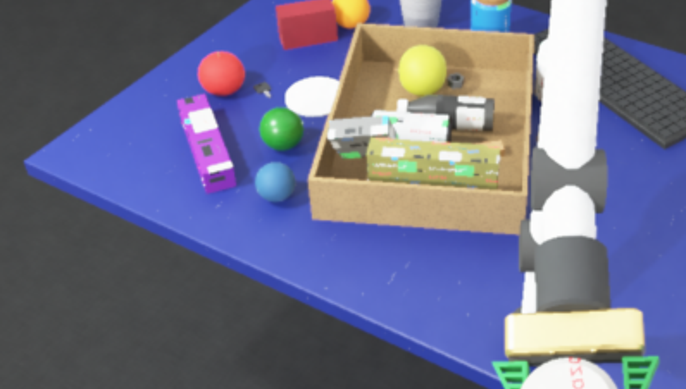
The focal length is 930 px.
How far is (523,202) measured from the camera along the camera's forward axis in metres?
1.248

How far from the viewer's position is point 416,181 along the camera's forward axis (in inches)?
51.21

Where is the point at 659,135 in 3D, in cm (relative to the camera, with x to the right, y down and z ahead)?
(49.3, -9.1, 140.8)

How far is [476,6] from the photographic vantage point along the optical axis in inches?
62.04

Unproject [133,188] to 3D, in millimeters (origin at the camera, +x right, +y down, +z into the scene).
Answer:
(-304, -10, 1415)

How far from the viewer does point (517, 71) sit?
61.85 inches

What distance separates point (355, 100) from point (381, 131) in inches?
9.72

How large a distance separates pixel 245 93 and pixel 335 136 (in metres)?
0.307

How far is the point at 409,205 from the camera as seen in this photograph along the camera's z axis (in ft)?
4.233

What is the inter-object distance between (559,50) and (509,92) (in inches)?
29.05

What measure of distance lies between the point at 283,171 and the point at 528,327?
62.9cm

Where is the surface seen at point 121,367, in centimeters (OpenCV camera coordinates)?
(-46.3, 36.3, 207.2)

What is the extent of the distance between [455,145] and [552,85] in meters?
0.475

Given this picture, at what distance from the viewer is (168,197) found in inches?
54.97

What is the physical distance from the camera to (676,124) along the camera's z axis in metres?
1.421

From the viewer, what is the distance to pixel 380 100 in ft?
5.026

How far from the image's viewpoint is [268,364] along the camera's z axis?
204.8cm
